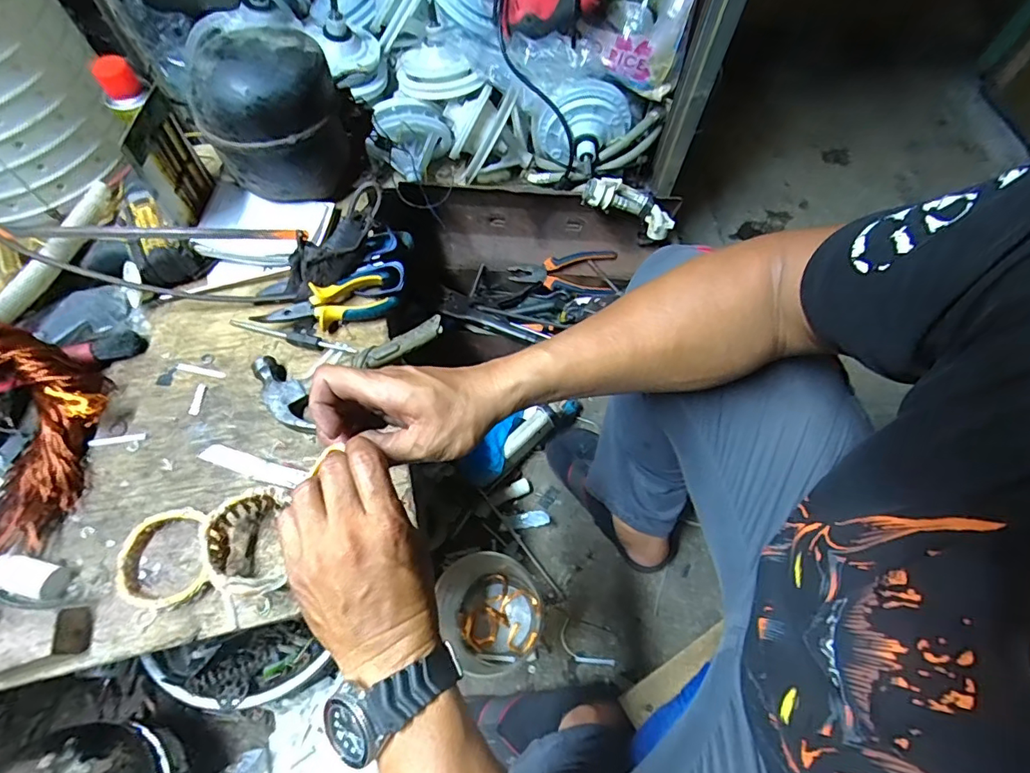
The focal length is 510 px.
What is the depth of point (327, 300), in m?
0.577
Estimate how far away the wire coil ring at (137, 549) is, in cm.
47.4
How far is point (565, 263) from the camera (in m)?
0.891
